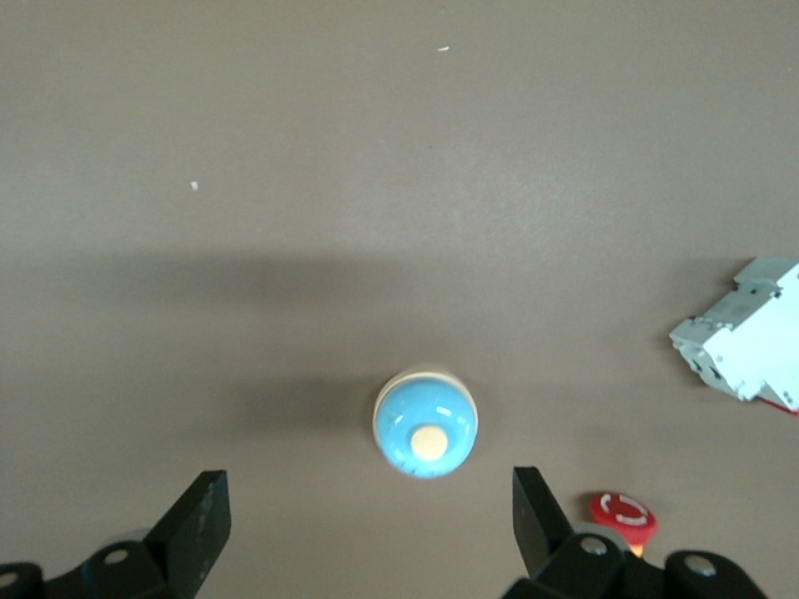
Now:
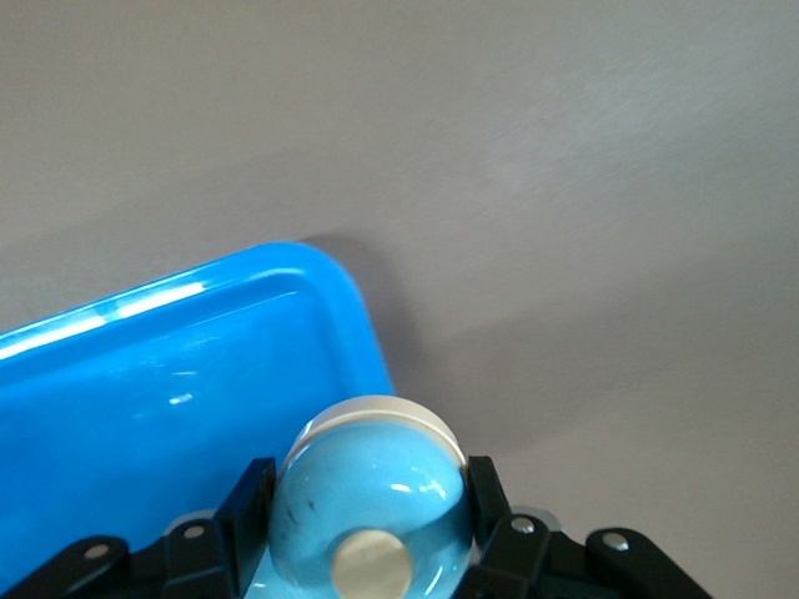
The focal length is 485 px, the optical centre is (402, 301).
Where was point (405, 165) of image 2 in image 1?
out of view
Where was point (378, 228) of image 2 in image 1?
out of view
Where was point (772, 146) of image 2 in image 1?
[248, 354]
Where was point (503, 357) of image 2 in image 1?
out of view
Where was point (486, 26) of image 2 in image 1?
[67, 176]
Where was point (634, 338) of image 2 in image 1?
[103, 447]
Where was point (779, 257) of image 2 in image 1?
[227, 434]
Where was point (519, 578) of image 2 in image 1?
on the gripper
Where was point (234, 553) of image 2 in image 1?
on the gripper
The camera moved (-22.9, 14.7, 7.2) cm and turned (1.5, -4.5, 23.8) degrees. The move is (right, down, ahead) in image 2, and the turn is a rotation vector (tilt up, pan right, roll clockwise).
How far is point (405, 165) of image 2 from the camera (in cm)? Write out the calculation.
In image 1: out of view, so can't triangulate
Depth ≈ 23.7 cm
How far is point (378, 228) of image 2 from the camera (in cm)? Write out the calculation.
In image 1: out of view, so can't triangulate
Depth ≈ 24.0 cm
